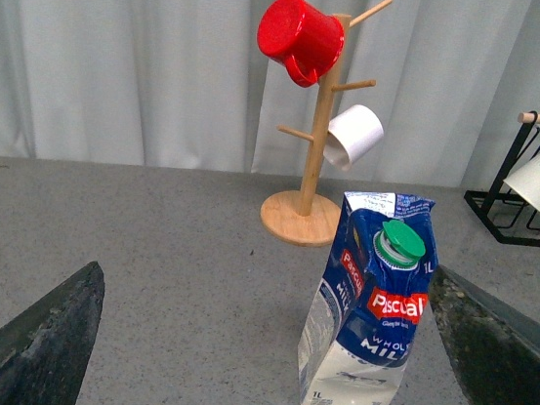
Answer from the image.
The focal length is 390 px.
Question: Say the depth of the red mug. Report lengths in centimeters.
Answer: 39.1 centimetres

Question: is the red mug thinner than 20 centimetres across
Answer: yes

